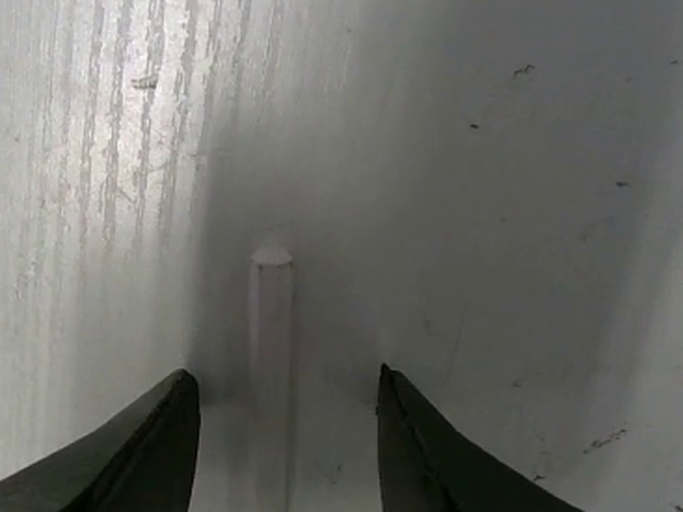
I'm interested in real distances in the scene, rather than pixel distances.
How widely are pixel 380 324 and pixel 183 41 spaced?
0.208 feet

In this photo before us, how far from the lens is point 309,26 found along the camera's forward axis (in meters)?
0.13

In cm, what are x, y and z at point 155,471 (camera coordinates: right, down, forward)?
(-2.7, 3.1, 10.2)

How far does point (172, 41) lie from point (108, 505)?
8.1cm

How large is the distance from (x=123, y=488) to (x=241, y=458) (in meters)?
0.07

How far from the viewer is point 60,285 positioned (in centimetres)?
14.0

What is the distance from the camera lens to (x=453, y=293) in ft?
0.46

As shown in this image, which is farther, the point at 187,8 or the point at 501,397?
the point at 501,397

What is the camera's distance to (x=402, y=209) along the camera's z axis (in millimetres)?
137

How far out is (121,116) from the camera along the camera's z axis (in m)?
0.13

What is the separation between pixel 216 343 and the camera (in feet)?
0.47

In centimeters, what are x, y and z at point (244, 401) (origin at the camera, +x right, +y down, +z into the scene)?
(-2.0, 3.0, 14.7)

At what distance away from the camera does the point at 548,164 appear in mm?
135

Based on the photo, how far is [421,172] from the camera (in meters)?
0.14

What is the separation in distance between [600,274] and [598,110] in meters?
0.03

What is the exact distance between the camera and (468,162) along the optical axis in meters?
0.13

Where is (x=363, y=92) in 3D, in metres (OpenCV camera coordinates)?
(0.004, -0.029, 0.131)

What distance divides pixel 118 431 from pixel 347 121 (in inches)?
2.59

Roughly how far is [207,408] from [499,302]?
6.3 centimetres
